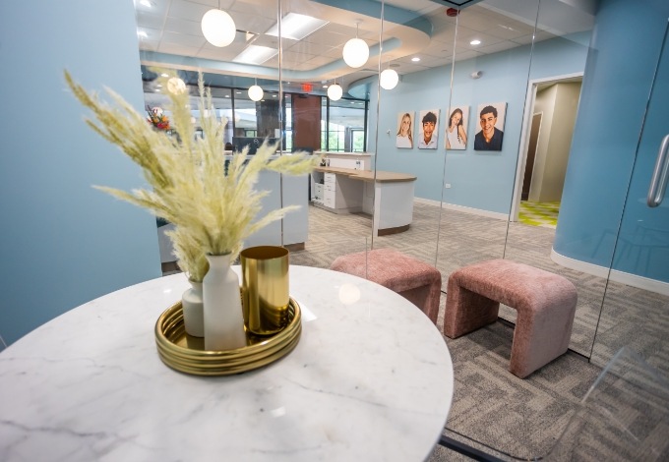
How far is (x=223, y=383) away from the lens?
2.29 feet

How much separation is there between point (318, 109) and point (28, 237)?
8933 mm

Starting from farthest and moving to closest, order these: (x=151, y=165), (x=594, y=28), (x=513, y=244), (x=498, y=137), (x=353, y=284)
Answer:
(x=498, y=137) → (x=513, y=244) → (x=594, y=28) → (x=353, y=284) → (x=151, y=165)

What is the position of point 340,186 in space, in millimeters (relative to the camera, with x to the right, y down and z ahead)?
(116, -809, 5984)

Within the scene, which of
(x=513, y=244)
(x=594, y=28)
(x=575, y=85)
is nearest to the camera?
(x=594, y=28)

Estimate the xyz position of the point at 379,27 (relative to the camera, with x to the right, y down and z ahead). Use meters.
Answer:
(0.62, -2.83, 4.59)

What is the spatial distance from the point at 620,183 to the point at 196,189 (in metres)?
3.87

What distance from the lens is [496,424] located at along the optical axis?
1.53 m

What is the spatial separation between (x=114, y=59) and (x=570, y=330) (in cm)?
319

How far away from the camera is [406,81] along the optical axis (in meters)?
5.88

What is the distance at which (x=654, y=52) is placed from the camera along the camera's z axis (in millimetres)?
2742

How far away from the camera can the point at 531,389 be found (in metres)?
1.76

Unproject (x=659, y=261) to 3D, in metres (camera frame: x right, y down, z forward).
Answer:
(2.78, 0.26, 2.83)

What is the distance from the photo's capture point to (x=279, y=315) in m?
0.85

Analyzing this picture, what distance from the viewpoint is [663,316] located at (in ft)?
8.48

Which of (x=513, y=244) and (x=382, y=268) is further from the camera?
(x=513, y=244)

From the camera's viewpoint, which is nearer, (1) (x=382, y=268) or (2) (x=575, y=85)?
(1) (x=382, y=268)

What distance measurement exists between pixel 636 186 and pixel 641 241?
0.49 metres

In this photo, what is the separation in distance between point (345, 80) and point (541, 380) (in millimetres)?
7896

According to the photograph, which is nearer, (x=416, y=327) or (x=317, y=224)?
(x=416, y=327)

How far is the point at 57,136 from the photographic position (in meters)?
1.91

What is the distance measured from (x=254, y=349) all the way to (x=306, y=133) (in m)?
8.84

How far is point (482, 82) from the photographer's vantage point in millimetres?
5445
